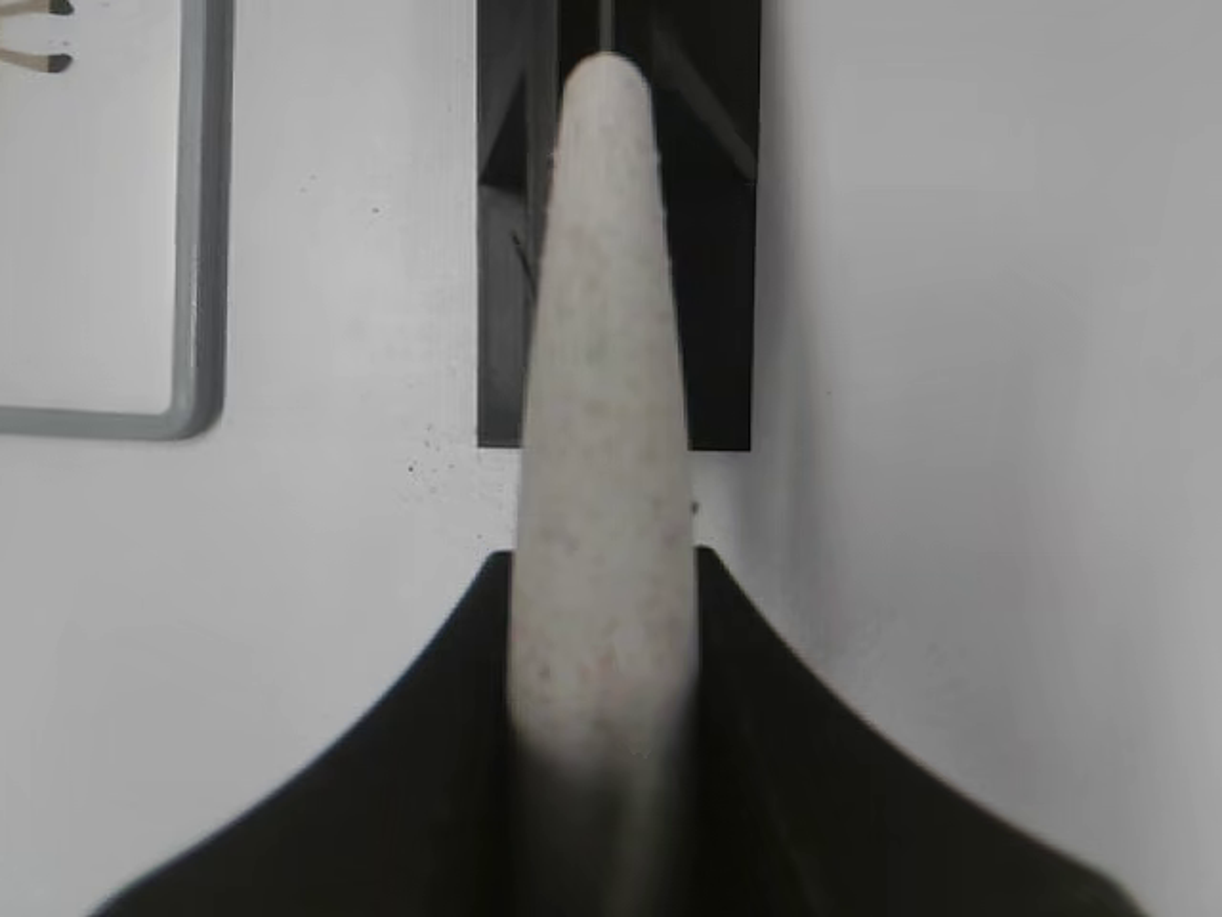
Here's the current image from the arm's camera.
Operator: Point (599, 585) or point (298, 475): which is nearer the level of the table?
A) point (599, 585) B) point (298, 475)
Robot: B
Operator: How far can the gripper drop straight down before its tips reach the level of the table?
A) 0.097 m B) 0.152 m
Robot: B
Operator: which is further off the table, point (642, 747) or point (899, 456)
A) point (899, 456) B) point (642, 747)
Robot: B
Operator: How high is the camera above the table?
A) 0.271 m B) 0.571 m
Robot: A
